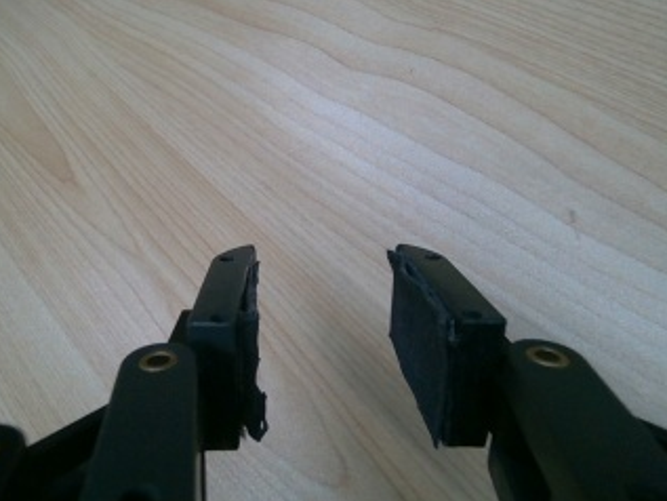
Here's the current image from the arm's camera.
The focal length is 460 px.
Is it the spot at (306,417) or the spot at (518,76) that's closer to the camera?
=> The spot at (306,417)
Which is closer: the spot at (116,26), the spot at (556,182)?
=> The spot at (556,182)
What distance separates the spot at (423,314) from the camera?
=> About 83mm
